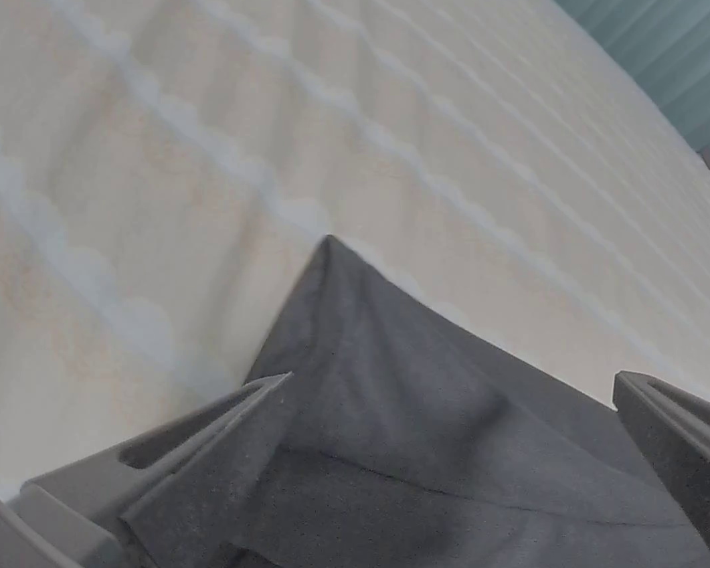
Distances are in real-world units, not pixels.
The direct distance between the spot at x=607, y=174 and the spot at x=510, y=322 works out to 28.8 centimetres.
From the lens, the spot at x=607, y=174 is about 31.9 centimetres away.
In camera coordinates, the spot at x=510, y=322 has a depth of 18.2 centimetres.
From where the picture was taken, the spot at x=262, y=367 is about 12.8 centimetres away.
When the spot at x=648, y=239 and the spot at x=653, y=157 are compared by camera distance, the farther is the spot at x=653, y=157.
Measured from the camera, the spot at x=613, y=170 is 33.3 centimetres away.
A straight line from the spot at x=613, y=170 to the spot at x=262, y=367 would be 43.8 centimetres long.
